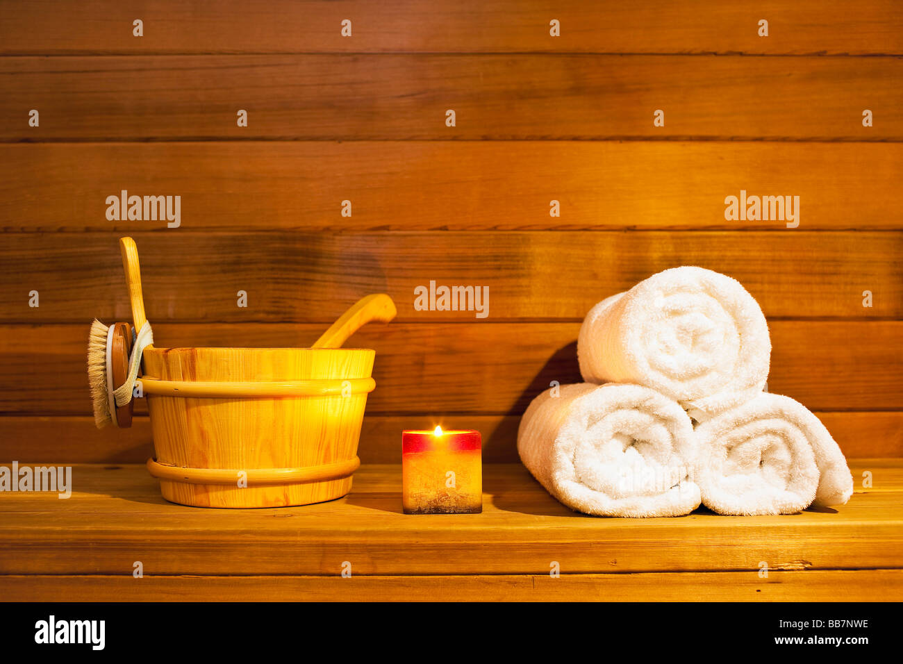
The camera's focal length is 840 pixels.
> how wide the square pillar candle @ (442, 471) is, in cm?
8.5 centimetres
> In this image, is the wooden bucket narrower than 15 centimetres? Answer yes or no.
no
> Any idea how wide the wooden bath brush is, in cm?
6.8 centimetres
> What is the true 3D distance from the square pillar candle @ (442, 471) to the wooden bath brush @ (118, 351), in cm?
36.8 centimetres
